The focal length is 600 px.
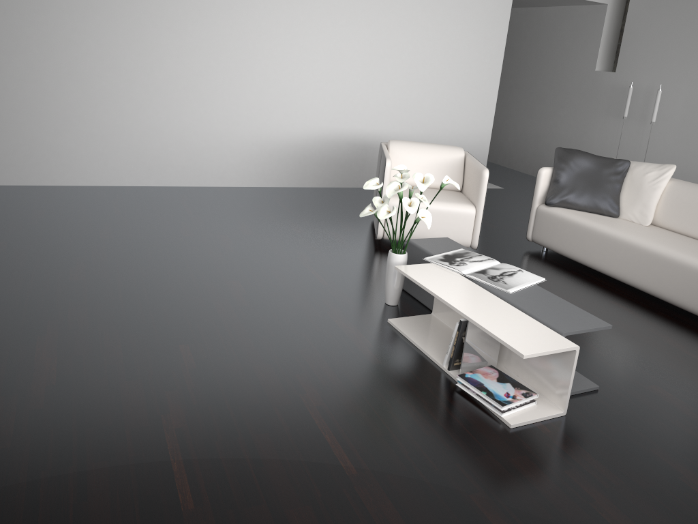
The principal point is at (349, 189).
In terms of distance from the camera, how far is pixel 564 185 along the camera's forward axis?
4.61 metres

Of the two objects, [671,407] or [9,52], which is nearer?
[671,407]

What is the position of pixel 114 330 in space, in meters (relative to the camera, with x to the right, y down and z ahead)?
(-1.08, 0.65, 2.78)

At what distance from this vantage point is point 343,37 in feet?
19.3

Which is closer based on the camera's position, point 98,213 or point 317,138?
point 98,213

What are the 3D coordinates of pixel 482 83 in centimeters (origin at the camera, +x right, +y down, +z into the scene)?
(149, -118, 669)

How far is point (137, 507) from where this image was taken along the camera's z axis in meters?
1.76

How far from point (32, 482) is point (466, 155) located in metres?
3.88

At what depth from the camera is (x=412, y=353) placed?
113 inches

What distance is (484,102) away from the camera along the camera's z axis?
676 cm

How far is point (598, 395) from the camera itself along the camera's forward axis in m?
2.67

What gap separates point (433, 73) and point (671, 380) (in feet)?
13.7

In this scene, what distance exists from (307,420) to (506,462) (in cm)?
73

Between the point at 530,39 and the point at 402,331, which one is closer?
the point at 402,331

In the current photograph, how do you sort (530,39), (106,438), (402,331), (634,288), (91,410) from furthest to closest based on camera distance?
(530,39) → (634,288) → (402,331) → (91,410) → (106,438)

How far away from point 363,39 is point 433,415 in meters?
4.33

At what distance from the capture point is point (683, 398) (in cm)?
272

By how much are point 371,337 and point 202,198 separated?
108 inches

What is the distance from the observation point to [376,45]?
6.06 meters

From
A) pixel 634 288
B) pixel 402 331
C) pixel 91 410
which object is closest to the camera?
pixel 91 410

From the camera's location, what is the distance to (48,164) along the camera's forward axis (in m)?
5.09

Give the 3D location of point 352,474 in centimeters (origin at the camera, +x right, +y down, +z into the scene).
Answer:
(1, 94, 199)

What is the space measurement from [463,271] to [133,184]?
347cm
